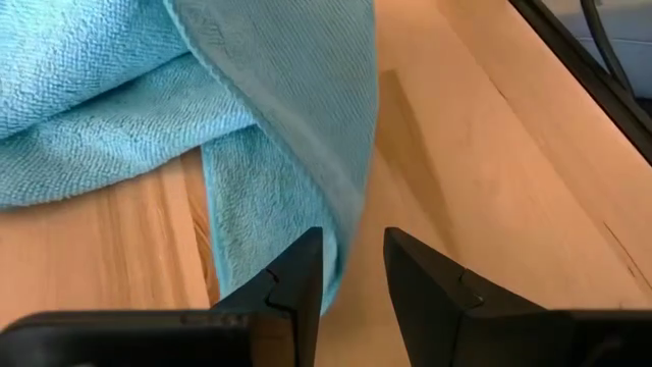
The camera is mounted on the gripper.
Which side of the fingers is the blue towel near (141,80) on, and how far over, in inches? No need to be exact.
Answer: 4 left
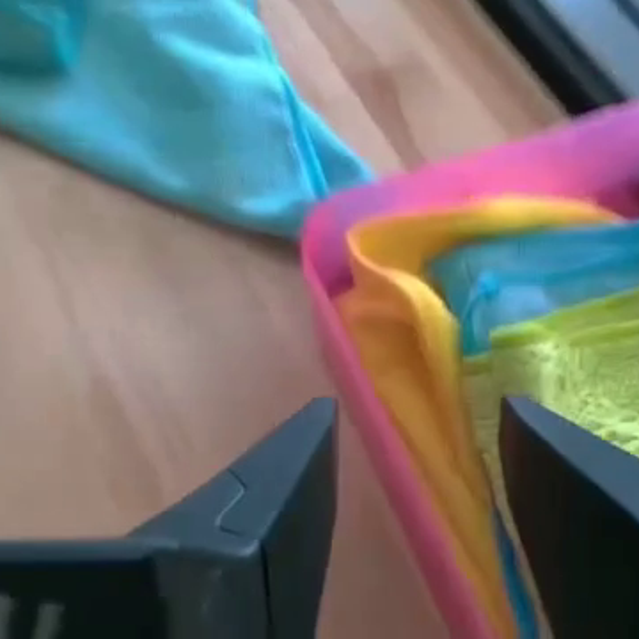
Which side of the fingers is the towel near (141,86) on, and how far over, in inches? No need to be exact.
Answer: 4 left
